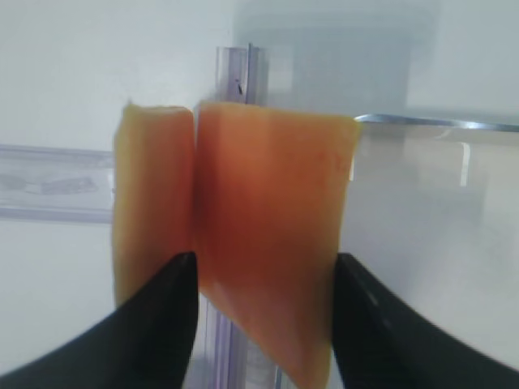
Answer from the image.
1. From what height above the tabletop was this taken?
7.1 inches.
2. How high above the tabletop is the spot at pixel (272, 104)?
0.0 inches.
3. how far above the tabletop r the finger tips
2.7 inches.
